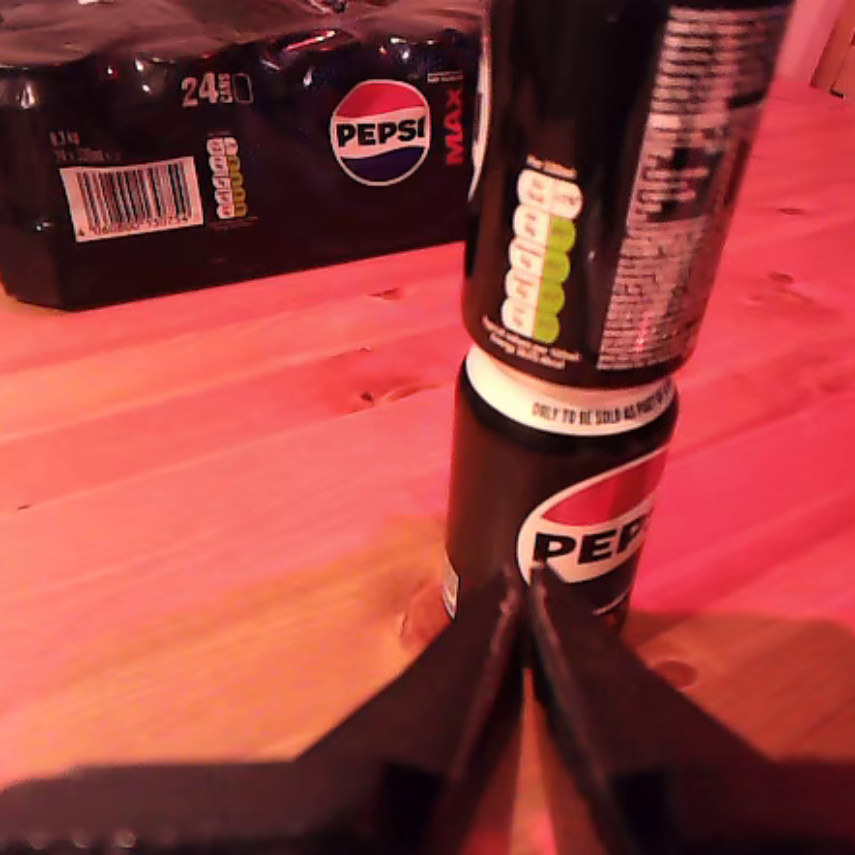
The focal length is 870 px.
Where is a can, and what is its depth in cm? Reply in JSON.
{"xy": [629, 51], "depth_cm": 16.6}
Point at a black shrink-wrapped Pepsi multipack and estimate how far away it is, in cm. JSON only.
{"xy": [175, 118], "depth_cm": 42.0}
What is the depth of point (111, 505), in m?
0.34
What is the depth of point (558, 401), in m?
0.22
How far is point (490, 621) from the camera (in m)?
0.11
